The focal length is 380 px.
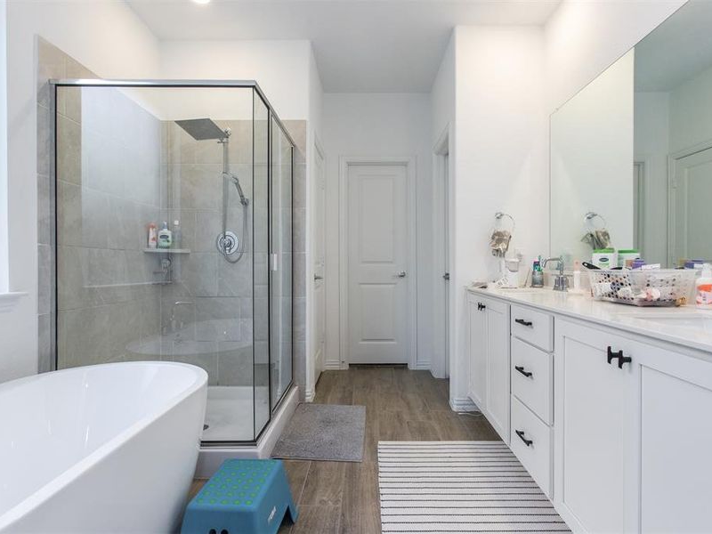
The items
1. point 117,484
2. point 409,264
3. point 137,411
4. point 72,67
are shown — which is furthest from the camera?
point 409,264

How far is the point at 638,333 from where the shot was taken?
0.95 meters

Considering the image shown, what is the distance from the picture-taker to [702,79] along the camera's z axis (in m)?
1.40

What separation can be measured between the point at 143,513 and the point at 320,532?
0.68m

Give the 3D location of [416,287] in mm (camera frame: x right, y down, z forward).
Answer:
(585, 192, 3699)

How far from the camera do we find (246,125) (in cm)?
217

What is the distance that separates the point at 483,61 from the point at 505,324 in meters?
1.87

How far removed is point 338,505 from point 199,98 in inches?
85.8

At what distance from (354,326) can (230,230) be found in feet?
6.46

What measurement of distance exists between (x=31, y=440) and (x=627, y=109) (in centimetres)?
280

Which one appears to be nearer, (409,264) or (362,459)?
(362,459)

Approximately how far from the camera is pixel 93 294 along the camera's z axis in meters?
2.06

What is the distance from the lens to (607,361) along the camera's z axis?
1.06 m

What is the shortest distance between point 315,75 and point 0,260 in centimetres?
250

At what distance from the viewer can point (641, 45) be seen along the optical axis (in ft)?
5.70

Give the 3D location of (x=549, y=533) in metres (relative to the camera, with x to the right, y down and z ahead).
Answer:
(0.75, 1.02, 1.45)

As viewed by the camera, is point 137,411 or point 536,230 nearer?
point 137,411

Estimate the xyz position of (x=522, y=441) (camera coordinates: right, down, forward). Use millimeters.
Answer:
(745, 778, 1687)

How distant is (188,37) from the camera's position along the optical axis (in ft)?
9.46

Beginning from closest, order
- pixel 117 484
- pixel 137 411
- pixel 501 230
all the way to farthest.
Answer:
pixel 117 484
pixel 137 411
pixel 501 230

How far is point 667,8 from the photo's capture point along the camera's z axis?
159cm

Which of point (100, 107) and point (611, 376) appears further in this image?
point (100, 107)

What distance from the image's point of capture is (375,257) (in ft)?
12.5
